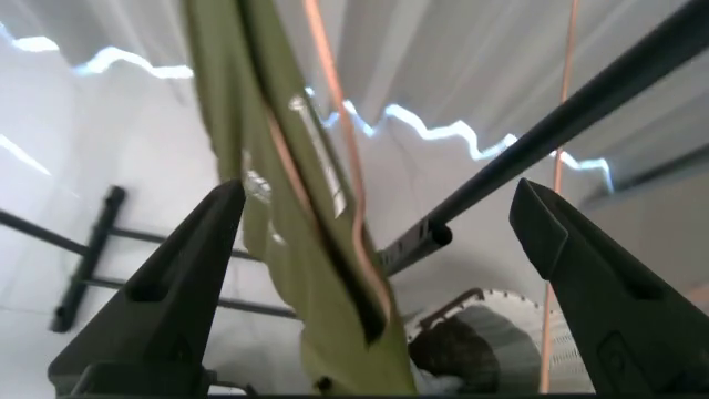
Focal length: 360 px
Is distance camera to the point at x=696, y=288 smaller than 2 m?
yes
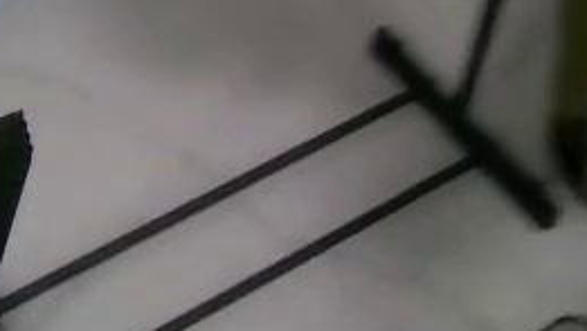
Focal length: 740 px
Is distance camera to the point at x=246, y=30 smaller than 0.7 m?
no
